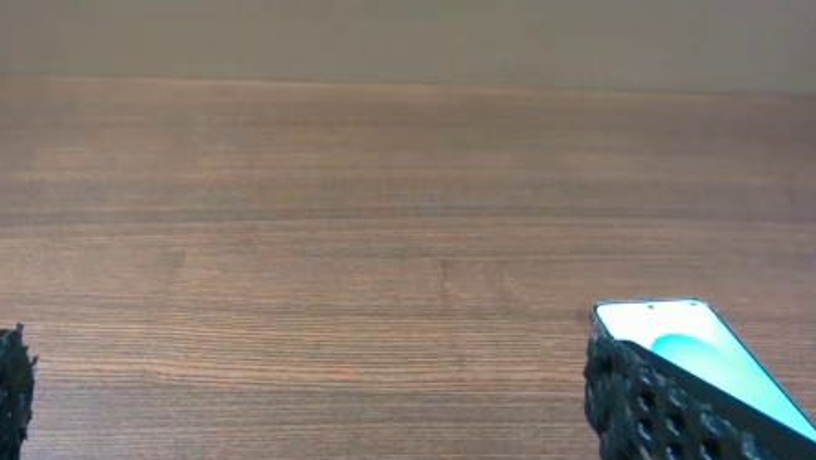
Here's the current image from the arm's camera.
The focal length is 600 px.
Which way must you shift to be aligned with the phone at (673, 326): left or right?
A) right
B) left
A
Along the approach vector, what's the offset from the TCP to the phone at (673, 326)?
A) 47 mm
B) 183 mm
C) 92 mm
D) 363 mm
B
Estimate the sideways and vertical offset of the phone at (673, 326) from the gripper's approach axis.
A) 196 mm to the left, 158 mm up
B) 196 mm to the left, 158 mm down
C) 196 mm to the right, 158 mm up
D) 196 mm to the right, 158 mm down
D
